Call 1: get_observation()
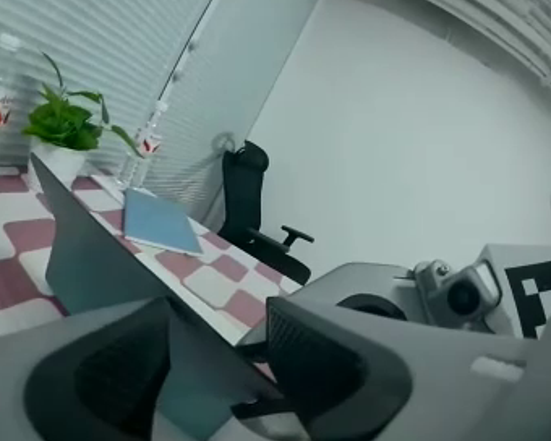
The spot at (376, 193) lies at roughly 5.9 feet from the camera.
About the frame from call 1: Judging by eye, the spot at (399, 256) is 6.1 feet from the camera.
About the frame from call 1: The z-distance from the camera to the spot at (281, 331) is 0.4 feet.
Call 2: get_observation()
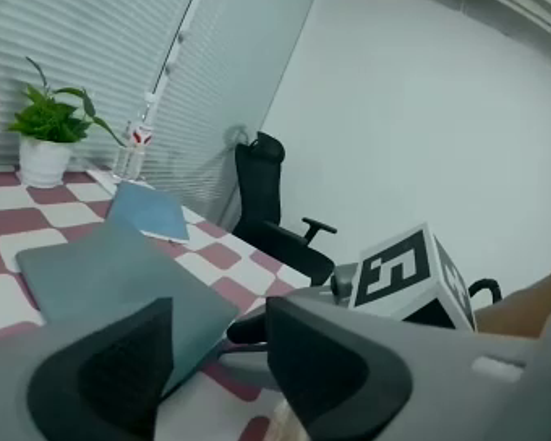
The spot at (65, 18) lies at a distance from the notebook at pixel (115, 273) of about 1.6 feet.
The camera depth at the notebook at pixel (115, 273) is 0.8 feet.
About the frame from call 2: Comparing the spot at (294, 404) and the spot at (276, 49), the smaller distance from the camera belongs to the spot at (294, 404).
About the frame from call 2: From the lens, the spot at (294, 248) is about 4.6 feet away.
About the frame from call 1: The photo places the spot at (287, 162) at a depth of 5.8 feet.
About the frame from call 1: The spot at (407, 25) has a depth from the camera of 5.2 feet.
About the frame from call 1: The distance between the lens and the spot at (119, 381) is 0.2 feet.
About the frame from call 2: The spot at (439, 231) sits 5.5 feet from the camera.
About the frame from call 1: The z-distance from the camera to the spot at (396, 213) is 6.0 feet.
